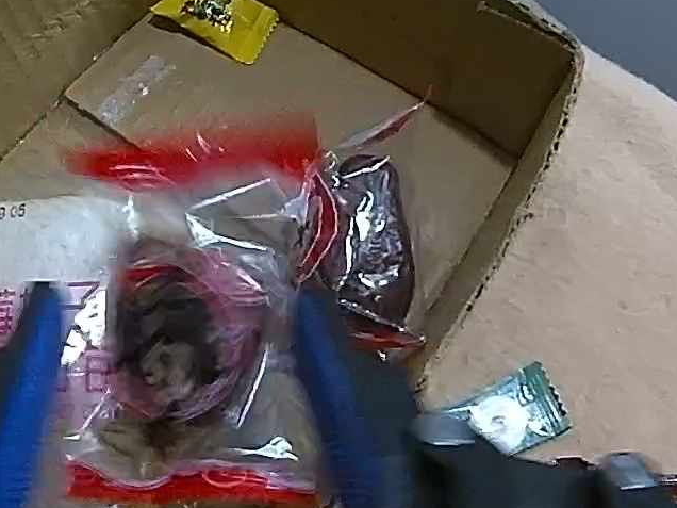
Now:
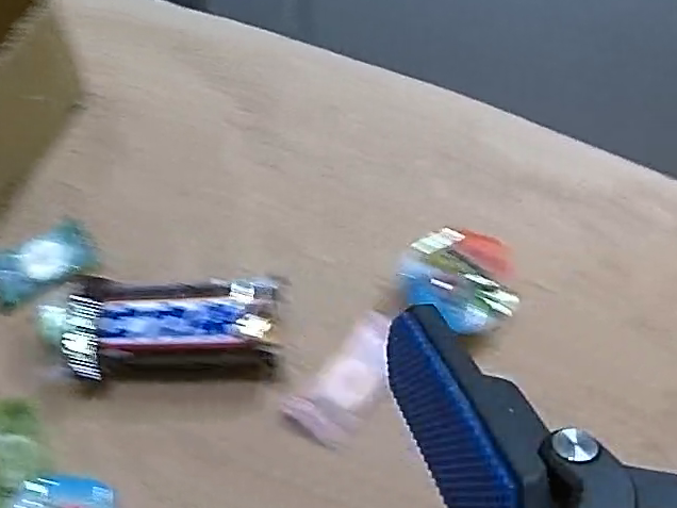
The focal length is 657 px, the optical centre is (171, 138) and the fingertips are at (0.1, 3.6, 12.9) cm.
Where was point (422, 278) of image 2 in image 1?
out of view
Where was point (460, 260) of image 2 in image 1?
out of view
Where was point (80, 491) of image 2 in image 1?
out of view
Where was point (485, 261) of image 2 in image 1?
out of view
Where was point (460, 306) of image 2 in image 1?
out of view
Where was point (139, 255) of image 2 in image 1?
[598, 414]
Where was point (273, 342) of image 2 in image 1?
out of view
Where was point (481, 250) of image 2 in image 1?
out of view
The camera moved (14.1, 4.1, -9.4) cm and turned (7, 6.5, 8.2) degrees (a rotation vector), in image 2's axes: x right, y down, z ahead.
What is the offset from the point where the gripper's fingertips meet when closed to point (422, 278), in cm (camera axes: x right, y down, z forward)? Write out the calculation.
Same point in image 1: out of view, so can't triangulate
Depth: about 21.6 cm
Right of the camera: about 8.8 cm
Down from the camera: about 4.9 cm
Offset = (right, down, depth) - fingertips = (8.8, 4.9, 21.6) - (0.1, 3.6, 12.9) = (8.7, 1.3, 8.7) cm
Between the fingers? no
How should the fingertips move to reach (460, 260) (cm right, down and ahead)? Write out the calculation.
Same point in image 1: out of view, so can't triangulate
Depth: about 21.7 cm
Right of the camera: about 10.4 cm
Down from the camera: about 4.4 cm
Offset = (right, down, depth) - fingertips = (10.4, 4.4, 21.7) - (0.1, 3.6, 12.9) = (10.3, 0.8, 8.8) cm
Between the fingers? no
